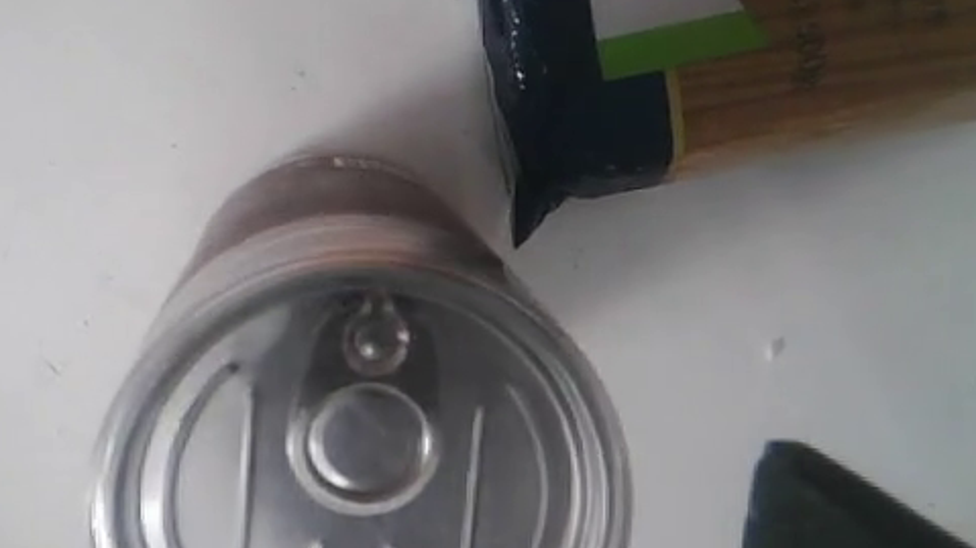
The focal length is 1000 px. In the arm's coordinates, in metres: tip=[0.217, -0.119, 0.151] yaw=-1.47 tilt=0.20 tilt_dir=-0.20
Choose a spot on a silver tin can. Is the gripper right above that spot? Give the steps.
Silver tin can: pixel (363, 496)
Spot straight below the gripper: (358, 454)
Gap right in the picture ≈ 0.001 m
Gap up in the picture ≈ -0.006 m
Picture right, in the arm's axes = (cos(yaw), sin(yaw)) = (cos(-1.47), sin(-1.47)) = (0.101, -0.995)
Picture up, in the arm's axes = (-sin(yaw), cos(yaw)) = (0.995, 0.101)
Move = gap right · picture right + gap up · picture up = 0.001 · (0.101, -0.995) + (-0.006) · (0.995, 0.101) = (-0.006, -0.002) m
Goal = tip + move = (0.217, -0.119) + (-0.006, -0.002) = (0.211, -0.121) m
Length of the move = √((-0.006)² + (-0.002)²) = 0.006 m
Lined up (within 0.02 m)? 0.006 < 0.02, so yes
